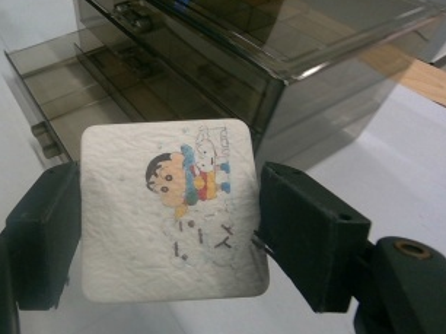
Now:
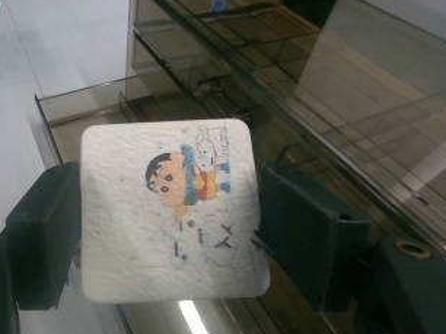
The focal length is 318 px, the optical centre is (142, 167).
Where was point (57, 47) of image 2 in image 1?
[22, 21]
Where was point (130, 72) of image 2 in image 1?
[80, 25]
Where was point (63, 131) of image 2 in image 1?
[33, 80]
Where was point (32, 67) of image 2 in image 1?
[3, 39]
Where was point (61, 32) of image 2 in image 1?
[25, 10]
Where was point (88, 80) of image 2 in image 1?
[50, 43]
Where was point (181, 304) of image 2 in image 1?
hidden
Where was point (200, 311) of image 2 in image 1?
hidden
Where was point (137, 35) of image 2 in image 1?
out of view
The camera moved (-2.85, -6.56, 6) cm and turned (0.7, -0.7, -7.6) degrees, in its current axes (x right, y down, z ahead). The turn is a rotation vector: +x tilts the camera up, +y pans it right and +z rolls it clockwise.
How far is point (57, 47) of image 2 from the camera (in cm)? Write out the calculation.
Same point in image 1: (22, 21)
Lens distortion: small
Corrected for the turn = (22, 21) rotated by (-0.7, 0.7, 7.6) degrees = (47, 12)
Parallax in y = 12 − 47 = -35 px
Pixels from centre = 12 − 167 = -155 px
Depth = (focal length × move down − pixels from centre × move ahead) ÷ parallax = (318 × (-6.56) − (-155) × 6) ÷ (-35) = (-2086.08 − (-930)) ÷ (-35) = -1156.08 ÷ (-35) = 33.0 cm
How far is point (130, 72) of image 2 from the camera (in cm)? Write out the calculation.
Same point in image 1: (80, 25)
Lens distortion: small
Corrected for the turn = (80, 25) rotated by (-0.7, 0.7, 7.6) degrees = (103, 23)
Parallax in y = 23 − 72 = -49 px
Pixels from centre = 23 − 167 = -144 px
Depth = (focal length × move down − pixels from centre × move ahead) ÷ parallax = (318 × (-6.56) − (-144) × 6) ÷ (-49) = (-2086.08 − (-864)) ÷ (-49) = -1222.08 ÷ (-49) = 24.9 cm
